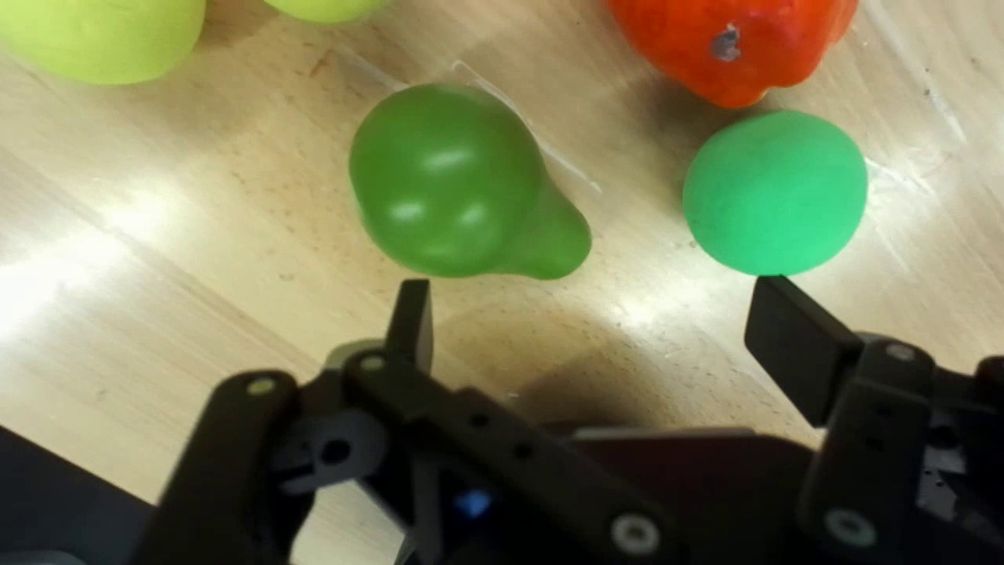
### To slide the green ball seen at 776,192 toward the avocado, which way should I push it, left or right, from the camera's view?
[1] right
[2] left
[2]

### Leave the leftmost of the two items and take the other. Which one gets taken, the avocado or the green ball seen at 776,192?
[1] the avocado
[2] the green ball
[2]

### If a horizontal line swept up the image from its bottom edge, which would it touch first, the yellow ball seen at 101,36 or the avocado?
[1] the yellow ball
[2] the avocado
[2]

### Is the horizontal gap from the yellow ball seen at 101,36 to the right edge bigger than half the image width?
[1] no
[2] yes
[2]

